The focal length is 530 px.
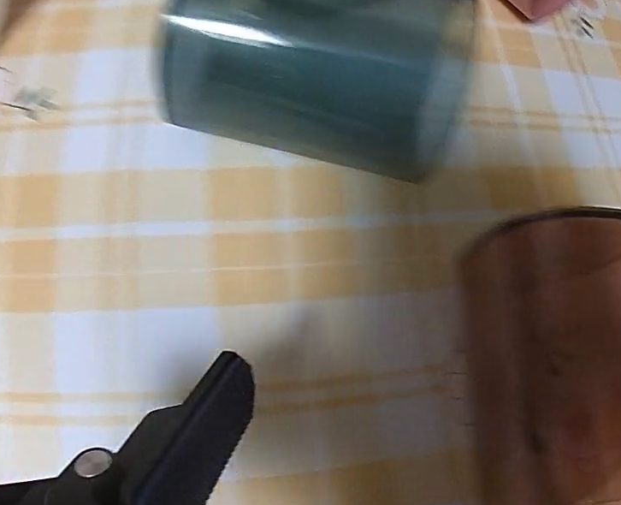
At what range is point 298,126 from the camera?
0.153 m

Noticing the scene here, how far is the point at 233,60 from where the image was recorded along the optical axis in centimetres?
13.9

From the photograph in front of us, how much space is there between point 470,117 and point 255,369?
0.132 metres

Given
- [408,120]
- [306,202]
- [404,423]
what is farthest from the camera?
[306,202]

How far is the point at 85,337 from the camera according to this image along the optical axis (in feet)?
0.520

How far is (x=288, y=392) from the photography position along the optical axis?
162 millimetres

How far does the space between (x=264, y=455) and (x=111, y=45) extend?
16.2 centimetres

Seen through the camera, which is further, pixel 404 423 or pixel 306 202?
pixel 306 202

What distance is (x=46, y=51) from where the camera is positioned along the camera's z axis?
18.8 cm

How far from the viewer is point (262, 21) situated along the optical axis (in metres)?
0.135

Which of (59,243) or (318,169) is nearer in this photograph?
(59,243)

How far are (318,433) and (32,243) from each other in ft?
0.372

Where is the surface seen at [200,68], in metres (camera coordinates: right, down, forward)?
(-0.033, -0.050, 0.141)

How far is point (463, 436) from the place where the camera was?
0.537 feet

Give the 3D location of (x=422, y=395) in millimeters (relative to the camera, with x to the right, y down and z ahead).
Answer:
(35, 47, 167)

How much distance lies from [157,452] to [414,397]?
10.3 centimetres

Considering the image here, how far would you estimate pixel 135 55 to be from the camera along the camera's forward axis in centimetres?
19.4

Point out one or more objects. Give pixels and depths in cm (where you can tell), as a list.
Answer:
- checked tablecloth (28, 235): 16.5 cm
- translucent brown cup (570, 373)
- teal translucent cup (318, 66): 13.8 cm
